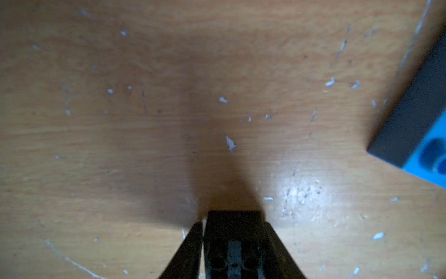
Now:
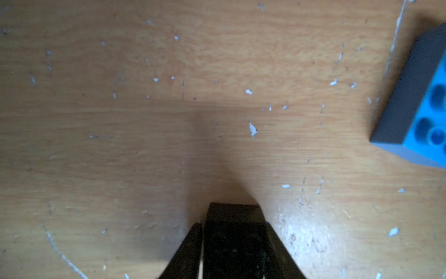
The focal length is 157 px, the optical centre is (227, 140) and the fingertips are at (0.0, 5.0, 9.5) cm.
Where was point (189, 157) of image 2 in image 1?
[164, 174]
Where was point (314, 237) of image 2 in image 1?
[296, 241]
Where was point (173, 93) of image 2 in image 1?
[133, 106]
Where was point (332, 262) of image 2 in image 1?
[313, 260]
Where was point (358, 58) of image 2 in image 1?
[366, 46]
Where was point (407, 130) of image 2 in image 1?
[411, 151]
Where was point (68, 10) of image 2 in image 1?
out of view
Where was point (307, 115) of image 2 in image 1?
[294, 125]
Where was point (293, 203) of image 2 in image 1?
[275, 213]
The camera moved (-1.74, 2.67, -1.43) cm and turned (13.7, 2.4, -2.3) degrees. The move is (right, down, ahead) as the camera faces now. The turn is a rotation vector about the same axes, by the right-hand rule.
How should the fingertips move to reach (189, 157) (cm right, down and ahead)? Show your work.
In image 1: (164, 174)
Lens distortion: small
Without the rotation = (164, 174) rotated by (-13.7, -2.4, 2.3) degrees = (148, 214)
Parallax in y = 214 − 157 = 57 px
Pixels from centre = 214 − 140 = 74 px
Depth = (focal length × move down − pixels from centre × move ahead) / parallax = (157 × 2.67 − 74 × (-1.43)) / 57 = (419.19 − (-105.82)) / 57 = 525.01 / 57 = 9.2 cm
Right of the camera = (x − centre x) × depth / focal length = (189 − 227) × 9.2 / 157 = -2.2 cm
Down from the camera = (y − centre y) × depth / focal length = (157 − 140) × 9.2 / 157 = 1.0 cm
Offset = (right, down, depth) − fingertips = (-2.2, 1.0, 9.2) − (0.0, 5.0, 9.5) = (-2.2, -4.0, -0.3) cm
Is that point where the fingertips would close? no
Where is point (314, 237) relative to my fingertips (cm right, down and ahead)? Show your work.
In image 1: (296, 241)
Lens distortion: small
Without the rotation = (296, 241) rotated by (-13.7, -2.4, 2.3) degrees = (297, 306)
Parallax in y = 306 − 237 = 69 px
Pixels from centre = 306 − 140 = 166 px
Depth = (focal length × move down − pixels from centre × move ahead) / parallax = (157 × 2.67 − 166 × (-1.43)) / 69 = (419.19 − (-237.38)) / 69 = 656.57 / 69 = 9.5 cm
Right of the camera ≈ 5.3 cm
Down from the camera ≈ 5.5 cm
Offset = (right, down, depth) − fingertips = (5.3, 5.5, 9.5) − (0.0, 5.0, 9.5) = (5.3, 0.5, 0.0) cm
Is that point where the fingertips would close? no
